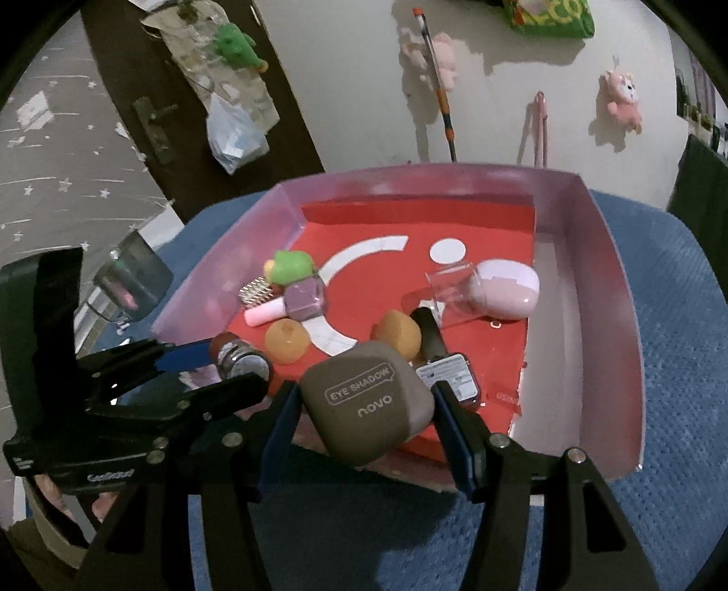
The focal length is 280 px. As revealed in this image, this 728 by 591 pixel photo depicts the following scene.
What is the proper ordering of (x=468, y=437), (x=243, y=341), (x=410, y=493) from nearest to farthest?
(x=468, y=437) → (x=410, y=493) → (x=243, y=341)

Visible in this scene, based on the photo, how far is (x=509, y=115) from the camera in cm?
77.0

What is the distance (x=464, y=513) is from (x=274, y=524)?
0.381 feet

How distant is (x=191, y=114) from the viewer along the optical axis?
0.604m

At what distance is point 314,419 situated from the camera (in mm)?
104

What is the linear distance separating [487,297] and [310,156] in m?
1.344

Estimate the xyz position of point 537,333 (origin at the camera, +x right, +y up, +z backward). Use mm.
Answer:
(119, -12, -165)

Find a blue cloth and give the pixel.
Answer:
(674, 478)

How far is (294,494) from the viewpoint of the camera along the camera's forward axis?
5.75 inches

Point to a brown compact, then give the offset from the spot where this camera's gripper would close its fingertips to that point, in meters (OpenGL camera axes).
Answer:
[369,405], offset (0.001, 0.002, 0.026)

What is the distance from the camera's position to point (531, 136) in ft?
2.617

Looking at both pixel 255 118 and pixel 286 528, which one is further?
pixel 255 118

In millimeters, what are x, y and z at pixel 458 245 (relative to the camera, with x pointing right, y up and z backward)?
(84, 62, -232)

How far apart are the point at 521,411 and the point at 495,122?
1.155 metres

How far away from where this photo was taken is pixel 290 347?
0.202 metres

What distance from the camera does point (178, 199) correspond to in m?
0.667

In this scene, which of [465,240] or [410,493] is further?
[465,240]

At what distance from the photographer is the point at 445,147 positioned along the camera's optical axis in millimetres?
1019

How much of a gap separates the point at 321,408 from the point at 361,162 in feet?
4.544
